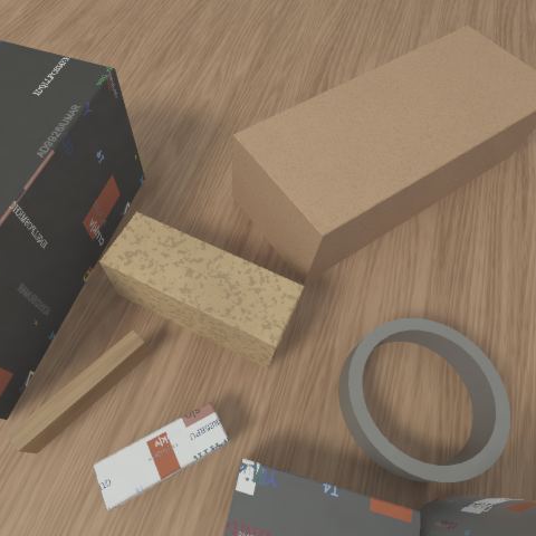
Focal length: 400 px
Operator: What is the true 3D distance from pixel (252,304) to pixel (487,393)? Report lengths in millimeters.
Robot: 150 mm
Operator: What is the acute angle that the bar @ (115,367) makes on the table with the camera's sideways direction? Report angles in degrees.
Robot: 47 degrees
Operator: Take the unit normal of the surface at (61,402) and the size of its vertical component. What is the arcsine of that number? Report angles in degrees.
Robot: 89 degrees
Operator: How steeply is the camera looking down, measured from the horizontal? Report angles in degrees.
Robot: 62 degrees
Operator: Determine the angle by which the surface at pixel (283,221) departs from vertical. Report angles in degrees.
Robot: 0 degrees
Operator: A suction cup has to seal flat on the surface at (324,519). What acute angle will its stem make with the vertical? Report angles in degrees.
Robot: 0 degrees
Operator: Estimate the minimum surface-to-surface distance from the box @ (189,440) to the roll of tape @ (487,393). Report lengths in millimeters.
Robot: 72 mm
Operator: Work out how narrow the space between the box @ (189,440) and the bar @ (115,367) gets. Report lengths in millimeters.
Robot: 33 mm
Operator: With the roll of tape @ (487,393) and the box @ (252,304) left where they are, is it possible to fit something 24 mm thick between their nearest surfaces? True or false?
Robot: True
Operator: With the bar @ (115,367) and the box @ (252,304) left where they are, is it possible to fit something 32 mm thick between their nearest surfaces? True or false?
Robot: False
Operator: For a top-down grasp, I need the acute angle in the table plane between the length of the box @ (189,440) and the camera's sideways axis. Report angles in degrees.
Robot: 30 degrees
